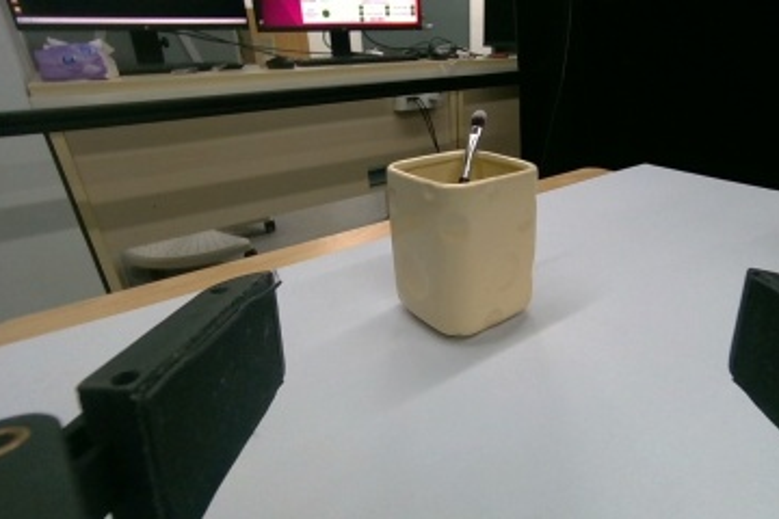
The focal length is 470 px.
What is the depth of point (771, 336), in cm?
8.1
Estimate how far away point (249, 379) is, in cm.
8.0
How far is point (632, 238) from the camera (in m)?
0.471
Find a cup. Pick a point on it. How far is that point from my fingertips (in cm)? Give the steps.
Where the fingertips would meet: pixel (495, 290), depth: about 11.4 cm
Cup: pixel (461, 223), depth: about 27.7 cm
Forward = object depth - fingertip depth = 27.7 - 11.4 = 16.3 cm
Right of the fingertips: about -0.6 cm
Down from the fingertips: about -2.9 cm
Total distance = sqrt(forward^2 + right^2 + down^2) = sqrt(16.3^2 + (-0.6)^2 + (-2.9)^2) = 16.6 cm
